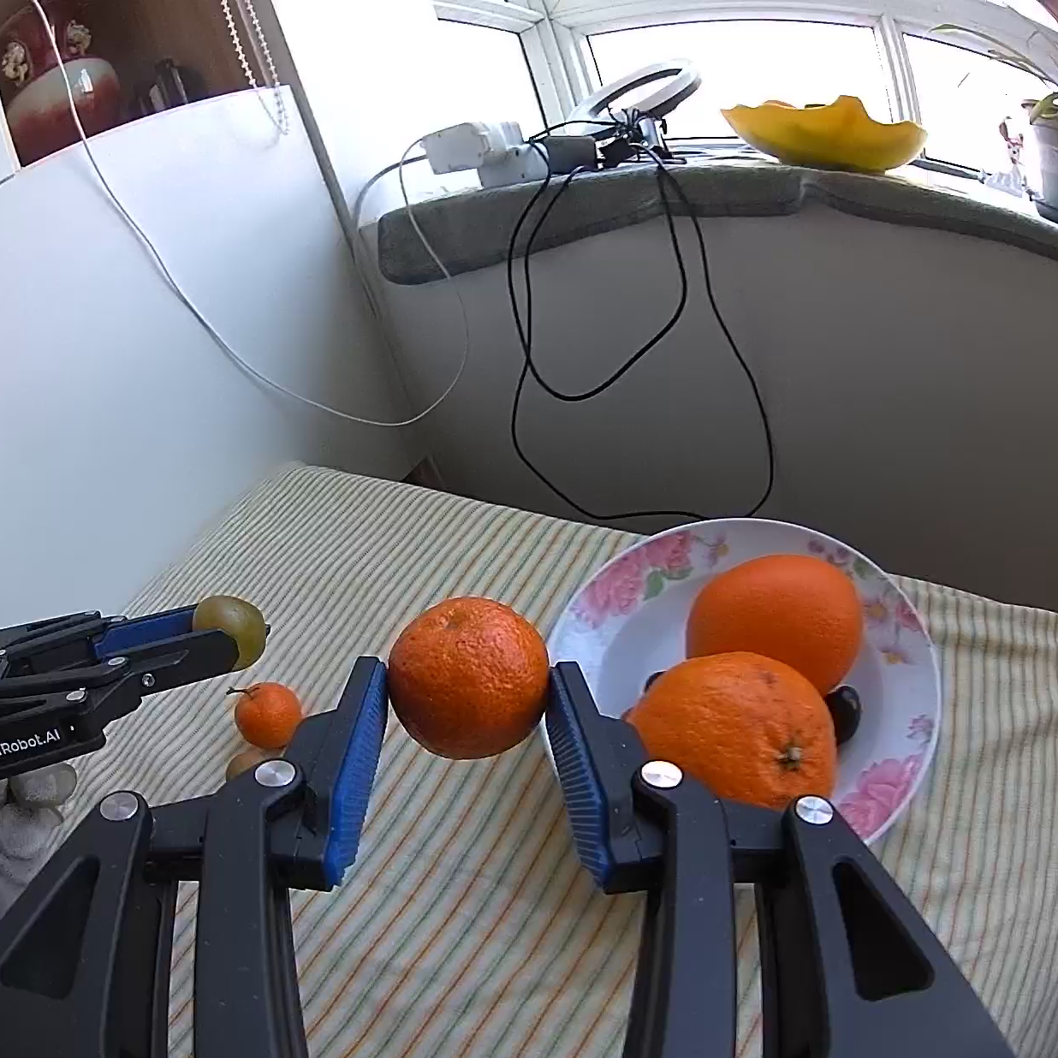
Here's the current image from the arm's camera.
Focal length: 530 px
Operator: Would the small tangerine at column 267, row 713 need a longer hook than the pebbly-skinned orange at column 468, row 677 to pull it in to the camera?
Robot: yes
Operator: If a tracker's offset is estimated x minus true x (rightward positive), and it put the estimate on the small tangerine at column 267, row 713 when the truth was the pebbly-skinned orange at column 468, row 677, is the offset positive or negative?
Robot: negative
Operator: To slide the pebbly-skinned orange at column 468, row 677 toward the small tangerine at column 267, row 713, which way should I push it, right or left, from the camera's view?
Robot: left
